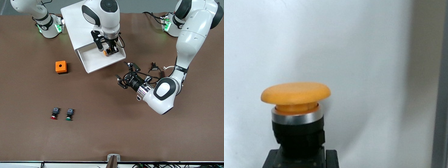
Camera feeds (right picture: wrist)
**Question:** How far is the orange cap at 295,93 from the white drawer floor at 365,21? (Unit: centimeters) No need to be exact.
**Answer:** Around 9 cm, point to point.

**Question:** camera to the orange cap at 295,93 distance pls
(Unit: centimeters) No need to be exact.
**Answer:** Its depth is about 12 cm.

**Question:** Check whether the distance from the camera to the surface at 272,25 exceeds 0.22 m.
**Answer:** no

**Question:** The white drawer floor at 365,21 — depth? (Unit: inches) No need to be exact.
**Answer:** Maybe 7 in.

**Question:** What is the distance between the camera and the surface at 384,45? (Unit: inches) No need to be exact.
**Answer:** Maybe 7 in.

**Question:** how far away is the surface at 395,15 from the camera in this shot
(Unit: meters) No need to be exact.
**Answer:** Roughly 0.18 m.

